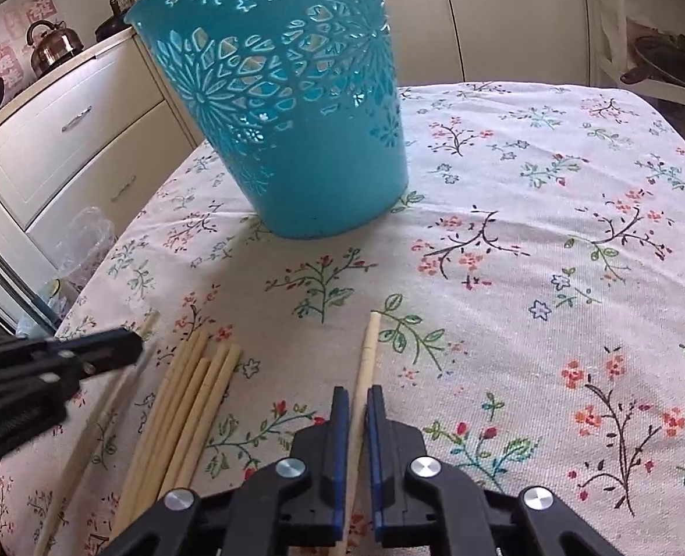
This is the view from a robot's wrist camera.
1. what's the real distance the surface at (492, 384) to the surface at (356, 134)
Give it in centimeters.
about 12.6 centimeters
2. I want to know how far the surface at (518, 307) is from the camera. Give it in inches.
about 5.3 inches
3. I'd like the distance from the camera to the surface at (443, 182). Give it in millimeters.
about 208 millimeters
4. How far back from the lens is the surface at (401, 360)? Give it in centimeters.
about 13.6 centimeters
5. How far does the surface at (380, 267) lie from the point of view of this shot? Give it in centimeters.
about 17.3 centimeters
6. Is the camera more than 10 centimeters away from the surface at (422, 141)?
yep
